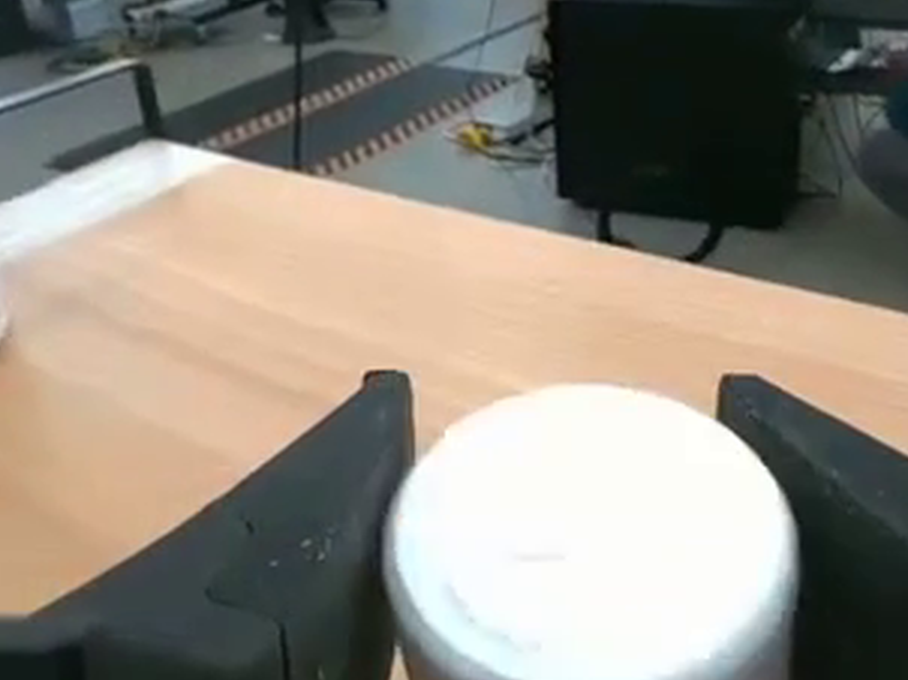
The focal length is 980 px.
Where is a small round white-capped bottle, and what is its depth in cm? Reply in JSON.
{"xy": [587, 549], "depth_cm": 7.7}
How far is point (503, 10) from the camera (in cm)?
437.5
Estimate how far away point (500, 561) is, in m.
0.077
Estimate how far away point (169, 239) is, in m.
0.300
